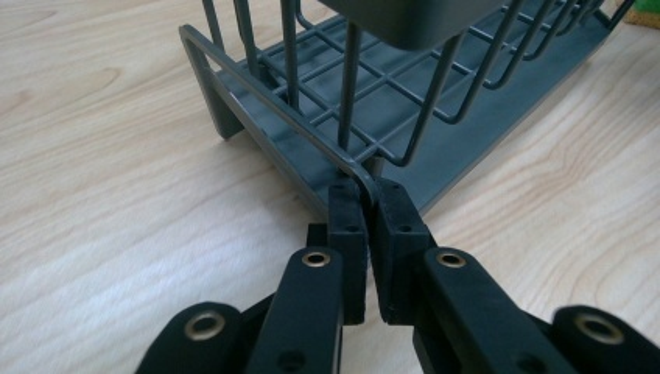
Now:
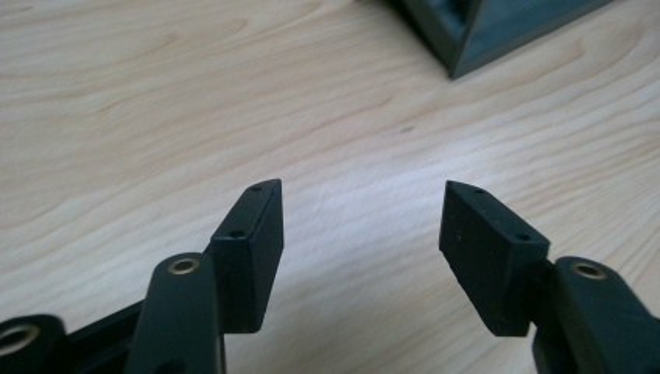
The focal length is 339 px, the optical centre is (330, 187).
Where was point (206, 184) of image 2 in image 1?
[63, 292]
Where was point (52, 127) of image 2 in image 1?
out of view
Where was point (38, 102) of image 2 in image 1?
out of view
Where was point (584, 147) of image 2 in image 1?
[479, 198]
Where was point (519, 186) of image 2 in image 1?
hidden
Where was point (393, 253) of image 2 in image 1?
hidden
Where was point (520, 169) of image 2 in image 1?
hidden
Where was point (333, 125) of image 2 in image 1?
[219, 198]
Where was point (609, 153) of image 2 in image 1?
[502, 202]
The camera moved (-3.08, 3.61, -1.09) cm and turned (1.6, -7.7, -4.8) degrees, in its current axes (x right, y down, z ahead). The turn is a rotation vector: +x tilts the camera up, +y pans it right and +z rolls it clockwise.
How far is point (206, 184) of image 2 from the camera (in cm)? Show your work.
Same point in image 1: (63, 292)
Lens distortion: small
With the camera's turn undone = (63, 292) rotated by (-1.6, 7.7, 4.8) degrees = (121, 273)
Shift in y = 273 - 184 = 89 px
Pixels from centre = 273 - 187 = 86 px
Depth = (focal length * move down - pixels from centre * move ahead) / shift = (339 * 3.61 - 86 * (-1.09)) / 89 = (1223.79 - (-93.74)) / 89 = 1317.53 / 89 = 14.8 cm
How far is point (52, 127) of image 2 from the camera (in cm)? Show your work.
Same point in image 1: out of view, so can't triangulate
Estimated depth: about 16.0 cm
